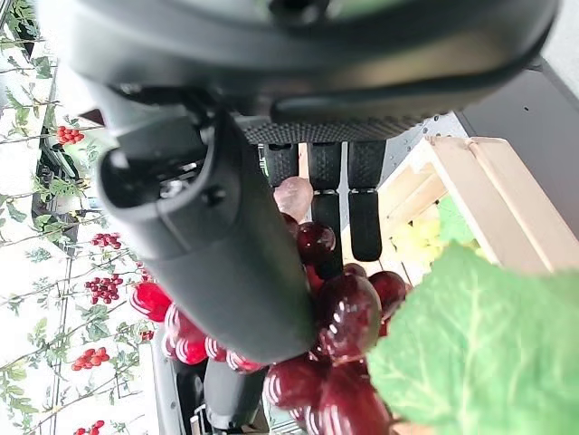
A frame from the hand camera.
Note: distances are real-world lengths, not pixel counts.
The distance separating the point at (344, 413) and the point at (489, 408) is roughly 43 millimetres.
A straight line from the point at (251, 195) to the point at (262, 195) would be 5 millimetres long.
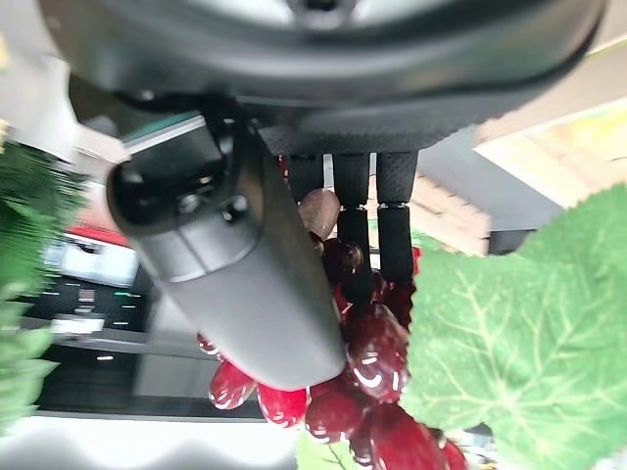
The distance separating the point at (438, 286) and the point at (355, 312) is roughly 30 millimetres.
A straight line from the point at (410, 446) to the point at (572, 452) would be 40 millimetres long.
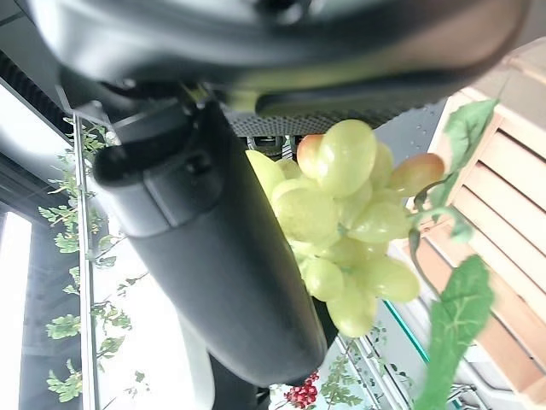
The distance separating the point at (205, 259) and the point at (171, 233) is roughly 9 millimetres.
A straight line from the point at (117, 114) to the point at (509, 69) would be 382 millimetres long.
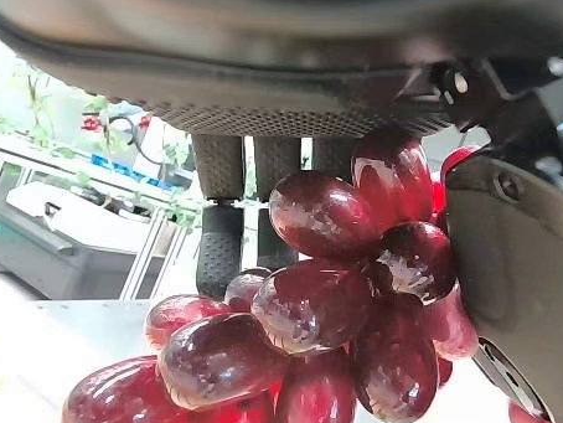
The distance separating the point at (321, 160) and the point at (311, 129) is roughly 32 millimetres.
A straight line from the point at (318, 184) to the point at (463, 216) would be 32 millimetres long.
